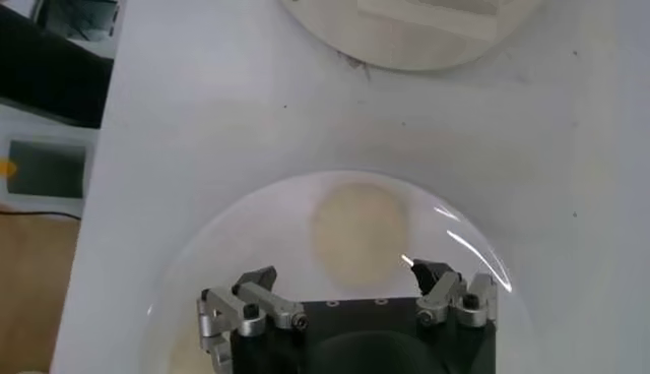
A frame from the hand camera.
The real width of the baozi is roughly 88 mm.
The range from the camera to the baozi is 296 mm.
